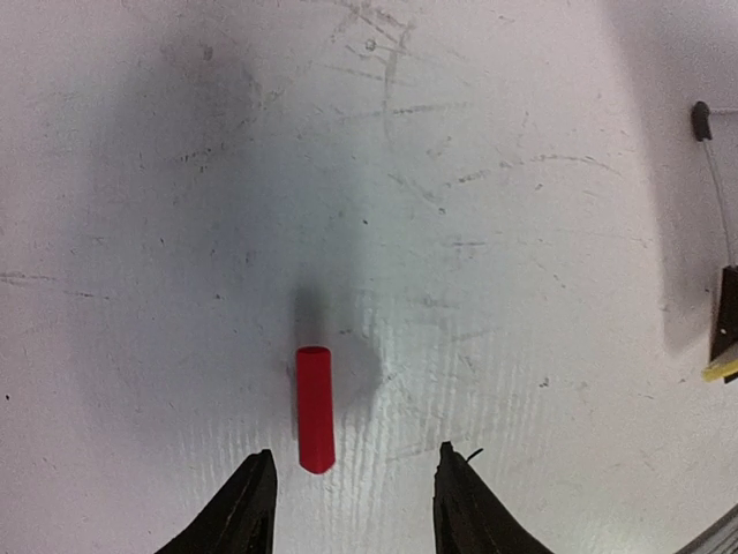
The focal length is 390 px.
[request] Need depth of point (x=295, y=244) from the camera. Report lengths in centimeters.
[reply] 13 cm
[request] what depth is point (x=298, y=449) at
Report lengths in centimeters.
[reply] 13 cm
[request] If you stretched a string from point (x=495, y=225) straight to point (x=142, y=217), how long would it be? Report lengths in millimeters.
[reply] 124 mm
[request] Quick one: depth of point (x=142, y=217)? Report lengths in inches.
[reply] 5 in
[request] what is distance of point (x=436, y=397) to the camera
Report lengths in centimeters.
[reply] 14 cm
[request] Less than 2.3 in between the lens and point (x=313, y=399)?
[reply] nope
